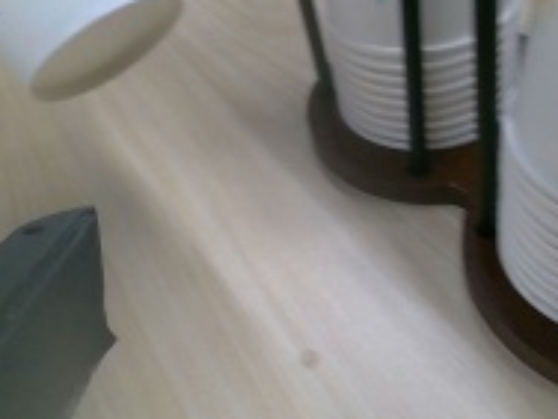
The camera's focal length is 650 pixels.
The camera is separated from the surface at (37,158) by 319 mm.
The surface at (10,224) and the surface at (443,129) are 192 mm apart.
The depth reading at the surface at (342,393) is 200 mm.
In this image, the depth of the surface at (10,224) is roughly 290 mm.
